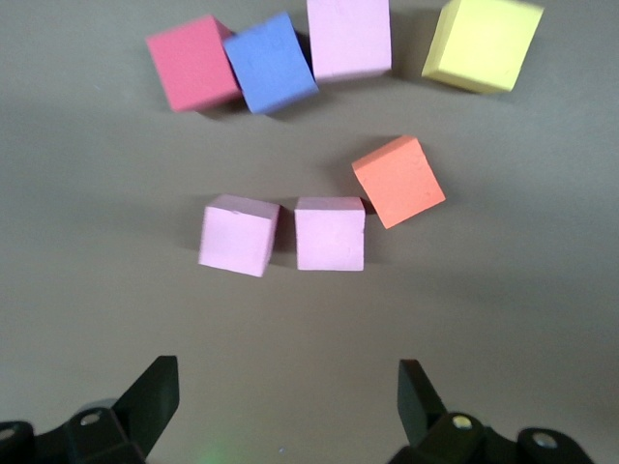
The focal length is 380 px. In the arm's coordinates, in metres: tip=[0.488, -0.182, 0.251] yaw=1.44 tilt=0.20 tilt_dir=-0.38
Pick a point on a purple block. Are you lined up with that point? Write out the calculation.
Purple block: pixel (330, 222)
Where the gripper would land: (311, 244)
Offset right in the image: about 0.017 m
Offset up in the image: about 0.021 m
Image right, in the arm's axes = (cos(yaw), sin(yaw)) = (cos(1.44), sin(1.44)) = (0.130, 0.991)
Image up, in the arm's axes = (-sin(yaw), cos(yaw)) = (-0.991, 0.130)
Move = offset right * image right + offset up * image up = 0.017 * (0.130, 0.991) + 0.021 * (-0.991, 0.130) = (-0.019, 0.020) m
Target = tip + move = (0.488, -0.182) + (-0.019, 0.020) = (0.469, -0.162) m
Distance to move = sqrt((-0.019)^2 + 0.020^2) = 0.028 m
Lined up (within 0.02 m)? 0.028 >= 0.02, so no
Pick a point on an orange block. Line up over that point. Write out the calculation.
Orange block: pixel (397, 178)
Where the gripper would land: (311, 244)
Offset right in the image: about 0.077 m
Offset up in the image: about 0.062 m
Image right, in the arm's axes = (cos(yaw), sin(yaw)) = (cos(1.44), sin(1.44)) = (0.130, 0.991)
Image up, in the arm's axes = (-sin(yaw), cos(yaw)) = (-0.991, 0.130)
Move = offset right * image right + offset up * image up = 0.077 * (0.130, 0.991) + 0.062 * (-0.991, 0.130) = (-0.051, 0.084) m
Target = tip + move = (0.488, -0.182) + (-0.051, 0.084) = (0.437, -0.098) m
Distance to move = sqrt((-0.051)^2 + 0.084^2) = 0.098 m
Already lined up (within 0.02 m)? 0.098 >= 0.02, so no
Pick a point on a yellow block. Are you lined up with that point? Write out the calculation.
Yellow block: pixel (485, 36)
Where the gripper would land: (311, 244)
Offset right in the image: about 0.140 m
Offset up in the image: about 0.173 m
Image right, in the arm's axes = (cos(yaw), sin(yaw)) = (cos(1.44), sin(1.44)) = (0.130, 0.991)
Image up, in the arm's axes = (-sin(yaw), cos(yaw)) = (-0.991, 0.130)
Move = offset right * image right + offset up * image up = 0.140 * (0.130, 0.991) + 0.173 * (-0.991, 0.130) = (-0.153, 0.161) m
Target = tip + move = (0.488, -0.182) + (-0.153, 0.161) = (0.335, -0.021) m
Distance to move = sqrt((-0.153)^2 + 0.161^2) = 0.222 m
Lined up (within 0.02 m)? 0.222 >= 0.02, so no
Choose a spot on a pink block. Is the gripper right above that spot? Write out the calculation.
Pink block: pixel (188, 53)
Where the gripper would land: (311, 244)
Offset right in the image: about -0.100 m
Offset up in the image: about 0.167 m
Image right, in the arm's axes = (cos(yaw), sin(yaw)) = (cos(1.44), sin(1.44)) = (0.130, 0.991)
Image up, in the arm's axes = (-sin(yaw), cos(yaw)) = (-0.991, 0.130)
Move = offset right * image right + offset up * image up = -0.100 * (0.130, 0.991) + 0.167 * (-0.991, 0.130) = (-0.178, -0.077) m
Target = tip + move = (0.488, -0.182) + (-0.178, -0.077) = (0.310, -0.259) m
Distance to move = sqrt((-0.178)^2 + (-0.077)^2) = 0.194 m
Lined up (within 0.02 m)? 0.194 >= 0.02, so no
